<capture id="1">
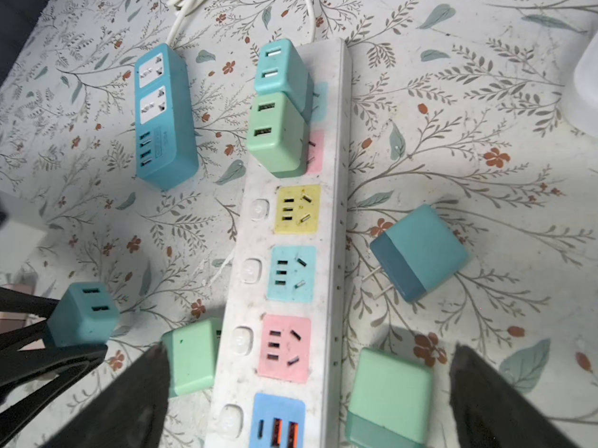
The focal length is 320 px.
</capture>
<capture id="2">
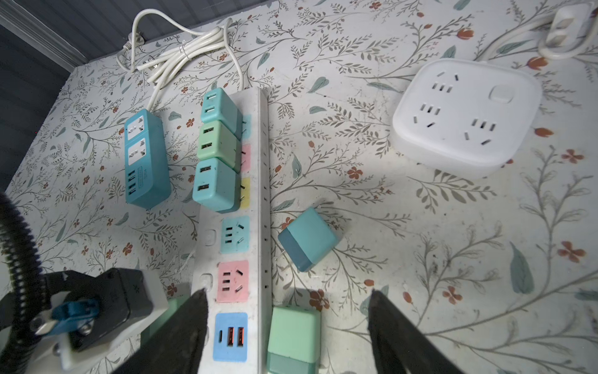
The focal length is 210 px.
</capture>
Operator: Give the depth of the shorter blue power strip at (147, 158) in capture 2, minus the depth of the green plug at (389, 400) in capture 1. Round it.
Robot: 0.13 m.
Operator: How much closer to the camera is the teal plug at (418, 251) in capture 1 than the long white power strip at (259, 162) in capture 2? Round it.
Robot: 0.05 m.
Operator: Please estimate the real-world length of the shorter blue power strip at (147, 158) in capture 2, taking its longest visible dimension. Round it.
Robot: 0.16 m.
